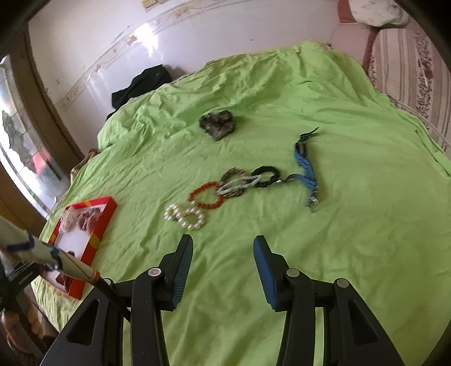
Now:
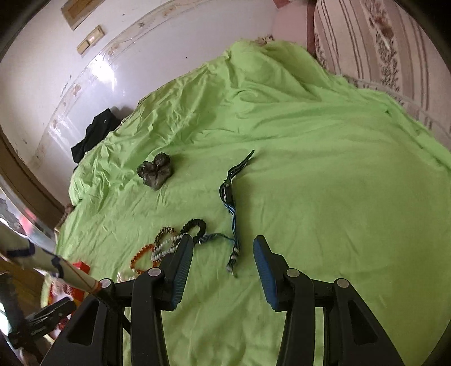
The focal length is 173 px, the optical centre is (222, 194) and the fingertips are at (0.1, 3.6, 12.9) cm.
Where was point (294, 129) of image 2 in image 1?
[349, 121]
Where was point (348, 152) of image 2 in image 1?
[389, 146]
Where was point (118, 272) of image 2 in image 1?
[170, 205]
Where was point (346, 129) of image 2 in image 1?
[387, 132]
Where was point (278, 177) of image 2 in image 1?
[339, 149]
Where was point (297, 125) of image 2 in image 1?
[351, 120]
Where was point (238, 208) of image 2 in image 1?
[312, 163]
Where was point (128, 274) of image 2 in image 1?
[184, 207]
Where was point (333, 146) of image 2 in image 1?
[378, 140]
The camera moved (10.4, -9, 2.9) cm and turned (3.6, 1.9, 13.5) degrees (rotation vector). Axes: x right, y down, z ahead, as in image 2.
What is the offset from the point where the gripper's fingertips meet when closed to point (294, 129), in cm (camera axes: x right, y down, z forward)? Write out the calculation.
In image 1: (349, 121)
Lens distortion: too large to triangulate
Depth by eye ≈ 28.3 cm
Right of the camera ≈ 13.3 cm
Down from the camera ≈ -12.1 cm
Offset = (right, down, depth) - fingertips = (13.3, -12.1, 28.3) - (0.1, 3.6, 12.9) = (13.2, -15.7, 15.4) cm
Between the fingers? no
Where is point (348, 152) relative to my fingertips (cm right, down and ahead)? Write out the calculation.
In image 1: (389, 146)
Lens distortion: too large to triangulate
Depth by eye ≈ 20.0 cm
Right of the camera ≈ 18.5 cm
Down from the camera ≈ -6.2 cm
Offset = (right, down, depth) - fingertips = (18.5, -6.2, 20.0) - (0.1, 3.6, 12.9) = (18.4, -9.8, 7.1) cm
Between the fingers? no
